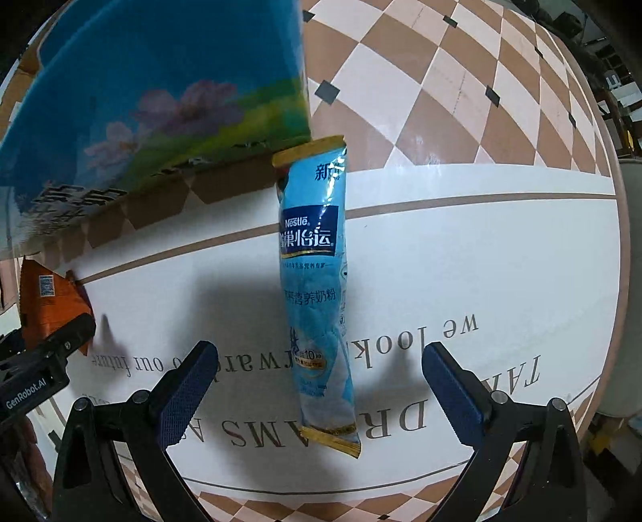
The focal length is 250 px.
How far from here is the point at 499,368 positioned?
131mm

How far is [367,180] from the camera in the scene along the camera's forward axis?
124 millimetres

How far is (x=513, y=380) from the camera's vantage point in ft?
0.433

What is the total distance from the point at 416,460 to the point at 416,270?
0.154 m

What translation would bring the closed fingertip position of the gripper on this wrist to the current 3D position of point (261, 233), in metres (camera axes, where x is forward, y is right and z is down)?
(0.001, -0.033, -0.057)

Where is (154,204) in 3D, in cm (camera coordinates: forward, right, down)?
(13.1, -10.8, -4.4)

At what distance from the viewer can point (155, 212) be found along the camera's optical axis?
0.431 ft

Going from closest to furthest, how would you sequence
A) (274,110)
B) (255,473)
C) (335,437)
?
1. (274,110)
2. (335,437)
3. (255,473)

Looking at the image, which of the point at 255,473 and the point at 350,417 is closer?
the point at 350,417

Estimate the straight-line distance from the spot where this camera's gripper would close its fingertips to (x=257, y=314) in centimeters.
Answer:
3.9

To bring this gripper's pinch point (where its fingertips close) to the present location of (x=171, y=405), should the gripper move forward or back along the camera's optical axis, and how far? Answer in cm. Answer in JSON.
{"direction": "back", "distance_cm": 6.7}

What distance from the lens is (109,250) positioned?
13.6cm

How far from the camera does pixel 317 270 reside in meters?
0.109

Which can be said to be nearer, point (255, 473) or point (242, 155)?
point (242, 155)

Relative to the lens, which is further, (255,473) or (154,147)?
(255,473)

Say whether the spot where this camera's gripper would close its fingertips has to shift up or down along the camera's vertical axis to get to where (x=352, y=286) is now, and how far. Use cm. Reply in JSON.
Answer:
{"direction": "up", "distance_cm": 2.9}

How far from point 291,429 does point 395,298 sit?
4.42 inches

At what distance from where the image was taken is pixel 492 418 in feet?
0.168

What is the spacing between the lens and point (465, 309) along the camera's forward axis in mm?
129

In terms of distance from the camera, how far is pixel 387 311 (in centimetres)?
13.2

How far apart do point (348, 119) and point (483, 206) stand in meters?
0.094

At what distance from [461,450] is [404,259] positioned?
0.568 feet

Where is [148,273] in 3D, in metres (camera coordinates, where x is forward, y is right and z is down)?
(0.137, -0.114, 0.001)

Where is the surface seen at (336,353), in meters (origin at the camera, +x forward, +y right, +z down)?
(0.115, 0.008, 0.039)

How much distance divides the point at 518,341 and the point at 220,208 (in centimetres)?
21.5

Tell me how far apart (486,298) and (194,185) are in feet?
0.623

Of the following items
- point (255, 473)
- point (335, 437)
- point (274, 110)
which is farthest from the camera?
point (255, 473)
